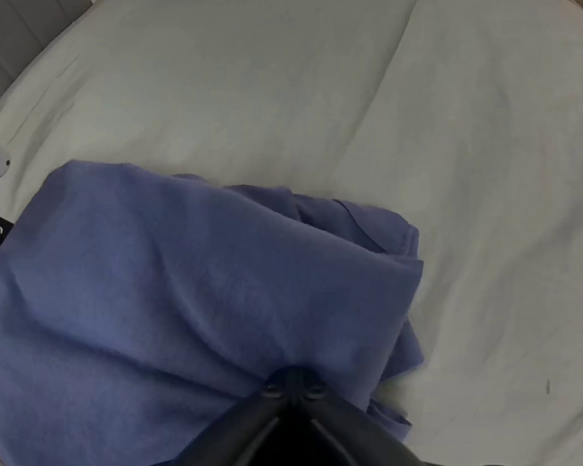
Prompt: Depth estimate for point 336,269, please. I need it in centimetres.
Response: 10.8 cm

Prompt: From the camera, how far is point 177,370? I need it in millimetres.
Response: 109 mm

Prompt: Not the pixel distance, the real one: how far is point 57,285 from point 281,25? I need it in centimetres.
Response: 26.1 cm

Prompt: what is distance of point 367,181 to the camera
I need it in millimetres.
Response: 134 mm

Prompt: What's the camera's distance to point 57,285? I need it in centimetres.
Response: 12.4 cm

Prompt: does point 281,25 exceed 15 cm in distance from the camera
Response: yes

